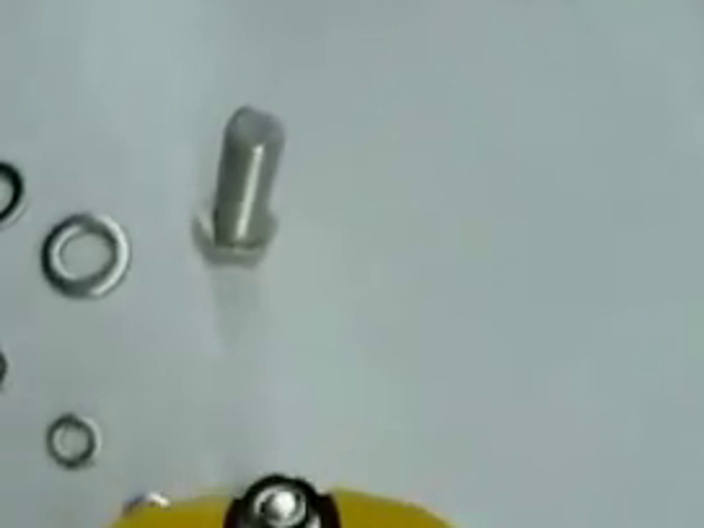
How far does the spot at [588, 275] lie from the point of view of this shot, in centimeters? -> roughly 26.9cm
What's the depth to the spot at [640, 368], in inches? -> roughly 9.9in
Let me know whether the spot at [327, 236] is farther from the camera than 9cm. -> yes
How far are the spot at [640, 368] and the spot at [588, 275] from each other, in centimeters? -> roughly 5.6cm
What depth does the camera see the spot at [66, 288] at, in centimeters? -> roughly 18.8cm
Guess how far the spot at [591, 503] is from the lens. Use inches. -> roughly 8.3in
